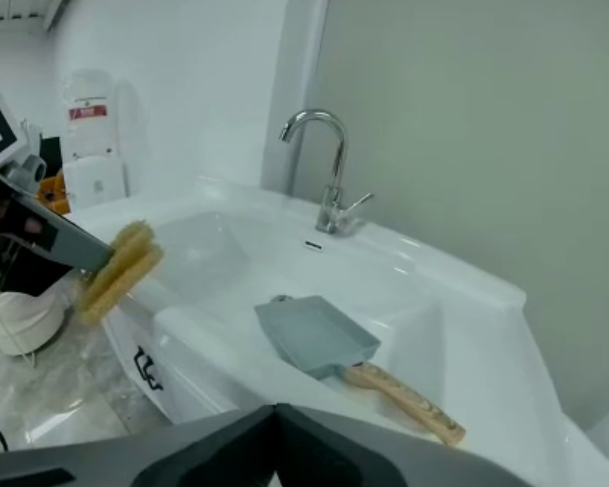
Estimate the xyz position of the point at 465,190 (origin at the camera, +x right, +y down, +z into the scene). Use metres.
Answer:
(0.441, -0.159, 0.590)

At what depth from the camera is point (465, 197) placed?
0.59 m

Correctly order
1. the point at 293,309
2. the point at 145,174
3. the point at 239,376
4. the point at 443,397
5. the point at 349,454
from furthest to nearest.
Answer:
1. the point at 145,174
2. the point at 293,309
3. the point at 443,397
4. the point at 239,376
5. the point at 349,454

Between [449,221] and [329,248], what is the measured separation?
0.38 m

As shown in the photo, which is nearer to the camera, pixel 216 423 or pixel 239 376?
pixel 216 423

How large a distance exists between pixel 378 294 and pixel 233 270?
0.36m

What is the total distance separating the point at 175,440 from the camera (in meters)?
0.05

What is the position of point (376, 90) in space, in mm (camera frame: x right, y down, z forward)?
(213, -448, 631)

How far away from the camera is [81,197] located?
3.009 ft

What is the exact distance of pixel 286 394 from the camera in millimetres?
158

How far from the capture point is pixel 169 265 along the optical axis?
0.48 m

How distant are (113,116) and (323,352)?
5.021ft

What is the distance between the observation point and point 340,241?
1.789 feet

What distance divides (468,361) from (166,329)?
40.5 cm

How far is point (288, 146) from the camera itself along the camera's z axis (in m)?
0.76

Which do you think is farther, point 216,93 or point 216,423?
point 216,93

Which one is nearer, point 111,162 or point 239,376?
point 239,376

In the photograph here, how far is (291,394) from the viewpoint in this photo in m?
0.16

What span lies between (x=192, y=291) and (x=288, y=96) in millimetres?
624

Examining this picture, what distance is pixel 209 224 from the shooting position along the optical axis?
0.60 metres

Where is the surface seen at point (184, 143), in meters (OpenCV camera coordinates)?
(-0.443, -0.401, 0.810)

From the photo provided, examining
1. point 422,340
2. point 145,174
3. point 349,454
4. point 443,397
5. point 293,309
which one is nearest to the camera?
point 349,454

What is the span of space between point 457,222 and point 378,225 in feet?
0.83
